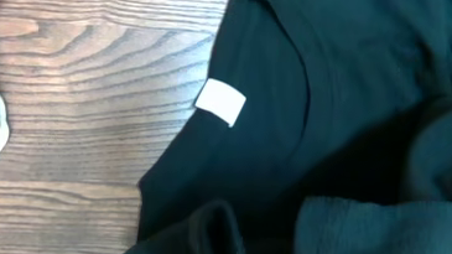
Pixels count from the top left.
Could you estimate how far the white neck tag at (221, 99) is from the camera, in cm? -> It's roughly 31.8 cm from the lens.
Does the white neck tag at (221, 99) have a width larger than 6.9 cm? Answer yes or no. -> no
